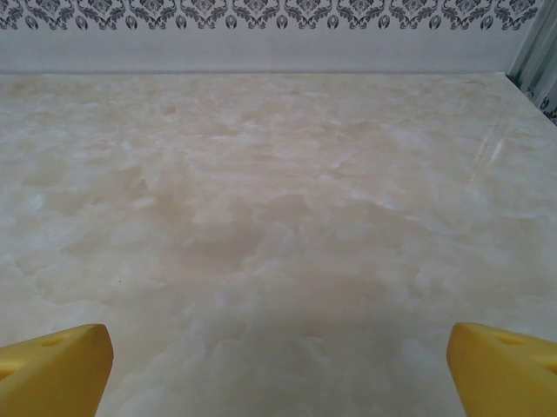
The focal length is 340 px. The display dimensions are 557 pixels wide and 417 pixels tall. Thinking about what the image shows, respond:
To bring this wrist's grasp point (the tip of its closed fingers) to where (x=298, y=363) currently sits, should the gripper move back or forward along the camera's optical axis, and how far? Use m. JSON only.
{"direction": "forward", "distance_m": 0.077}

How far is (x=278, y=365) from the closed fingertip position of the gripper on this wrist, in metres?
0.086

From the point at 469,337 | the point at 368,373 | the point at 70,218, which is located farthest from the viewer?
the point at 70,218

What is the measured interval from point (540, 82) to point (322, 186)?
0.346m

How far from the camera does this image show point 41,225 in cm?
23.5

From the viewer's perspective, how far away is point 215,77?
390 millimetres

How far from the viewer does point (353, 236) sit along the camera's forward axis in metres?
0.227

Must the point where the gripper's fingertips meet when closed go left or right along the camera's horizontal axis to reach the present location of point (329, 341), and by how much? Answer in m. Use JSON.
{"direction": "right", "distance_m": 0.026}

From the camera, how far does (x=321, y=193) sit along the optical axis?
0.256 meters

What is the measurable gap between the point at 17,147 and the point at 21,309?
0.178 m

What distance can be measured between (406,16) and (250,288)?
1.225 ft

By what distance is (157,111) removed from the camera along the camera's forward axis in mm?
339

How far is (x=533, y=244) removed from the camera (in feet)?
0.726

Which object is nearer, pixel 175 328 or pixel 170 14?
pixel 175 328

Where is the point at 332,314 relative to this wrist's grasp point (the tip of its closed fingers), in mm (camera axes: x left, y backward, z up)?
(-29, -95, -21)

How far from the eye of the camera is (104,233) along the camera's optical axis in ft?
0.754

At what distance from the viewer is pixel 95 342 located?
86 mm

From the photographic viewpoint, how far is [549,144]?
0.980 ft

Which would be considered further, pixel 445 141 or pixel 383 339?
pixel 445 141

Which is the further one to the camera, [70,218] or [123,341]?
[70,218]

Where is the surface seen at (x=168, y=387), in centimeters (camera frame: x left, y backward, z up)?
(5.3, -16.2, -8.4)

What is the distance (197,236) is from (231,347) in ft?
0.264

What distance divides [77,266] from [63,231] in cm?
3.6

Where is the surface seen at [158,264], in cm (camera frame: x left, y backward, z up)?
(7.4, -21.2, -3.3)

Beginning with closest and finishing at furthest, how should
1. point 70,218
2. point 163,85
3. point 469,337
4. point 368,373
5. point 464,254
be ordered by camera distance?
point 469,337 → point 368,373 → point 464,254 → point 70,218 → point 163,85

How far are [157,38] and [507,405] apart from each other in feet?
1.541

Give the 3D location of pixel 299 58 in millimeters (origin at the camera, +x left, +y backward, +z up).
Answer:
(-27, -429, 193)
